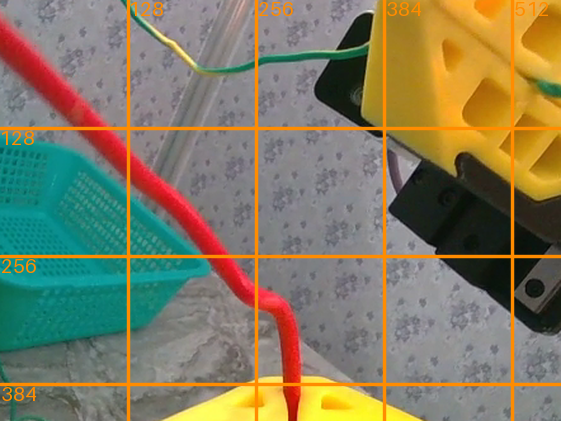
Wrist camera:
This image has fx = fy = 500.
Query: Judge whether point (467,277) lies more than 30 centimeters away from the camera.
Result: no
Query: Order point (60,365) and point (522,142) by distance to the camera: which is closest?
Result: Pretty sure it's point (522,142).
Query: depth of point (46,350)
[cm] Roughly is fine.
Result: It's roughly 50 centimeters from the lens.
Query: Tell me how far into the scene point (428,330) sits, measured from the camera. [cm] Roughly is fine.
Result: Approximately 73 centimeters.
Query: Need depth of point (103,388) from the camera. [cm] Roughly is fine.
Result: The depth is 48 centimeters.
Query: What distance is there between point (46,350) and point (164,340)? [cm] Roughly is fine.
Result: Around 15 centimeters, point to point.
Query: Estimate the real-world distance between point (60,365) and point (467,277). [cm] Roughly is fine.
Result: Around 45 centimeters.
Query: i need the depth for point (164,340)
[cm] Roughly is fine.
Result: 61 centimeters or so.
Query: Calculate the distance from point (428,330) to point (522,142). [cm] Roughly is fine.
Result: Around 67 centimeters.
